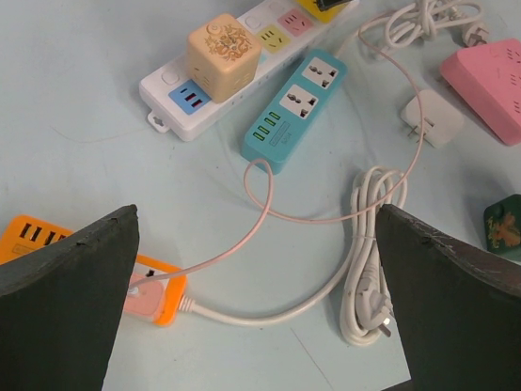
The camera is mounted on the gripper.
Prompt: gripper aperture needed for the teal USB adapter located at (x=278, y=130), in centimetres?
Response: 5

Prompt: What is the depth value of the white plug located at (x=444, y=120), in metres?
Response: 0.48

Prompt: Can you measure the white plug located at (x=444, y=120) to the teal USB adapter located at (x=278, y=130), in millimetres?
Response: 209

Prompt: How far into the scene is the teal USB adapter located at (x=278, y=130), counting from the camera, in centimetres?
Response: 42

